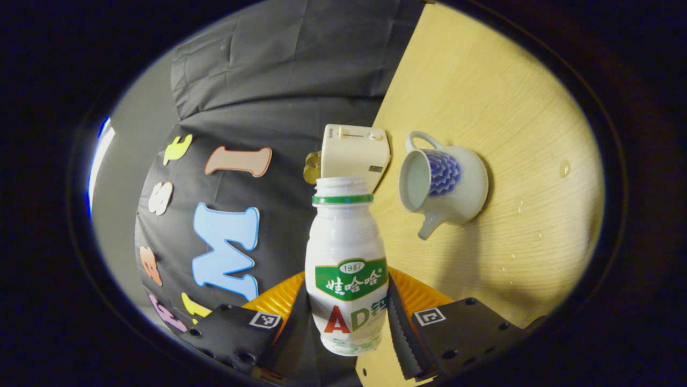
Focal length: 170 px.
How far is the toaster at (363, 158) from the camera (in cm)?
34.5
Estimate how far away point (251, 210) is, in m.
0.488
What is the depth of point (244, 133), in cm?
61.9
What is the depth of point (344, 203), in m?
0.091
